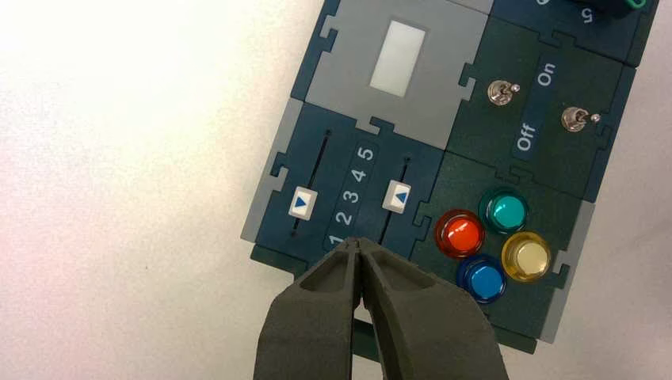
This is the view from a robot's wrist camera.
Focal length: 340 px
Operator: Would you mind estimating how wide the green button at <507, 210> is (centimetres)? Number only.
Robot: 2.3
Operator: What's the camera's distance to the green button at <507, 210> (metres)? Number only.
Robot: 0.221
